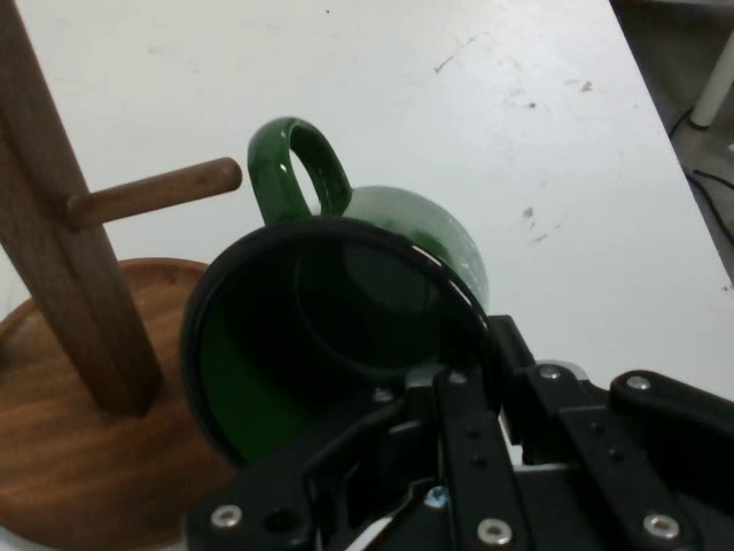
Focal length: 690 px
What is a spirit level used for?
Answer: A spirit level is used to check whether a surface is perfectly horizontal or vertical.
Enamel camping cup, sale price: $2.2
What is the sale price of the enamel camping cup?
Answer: The sale price of the enamel camping cup is $2.2.
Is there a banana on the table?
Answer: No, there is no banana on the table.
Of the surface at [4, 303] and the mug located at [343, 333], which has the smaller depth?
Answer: the mug located at [343, 333]
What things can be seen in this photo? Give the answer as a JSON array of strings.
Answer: ["green mug", "pale green cup-like object", "wooden stand with a peg", "black gripper", "white table", "dark cable"]
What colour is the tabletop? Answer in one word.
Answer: White
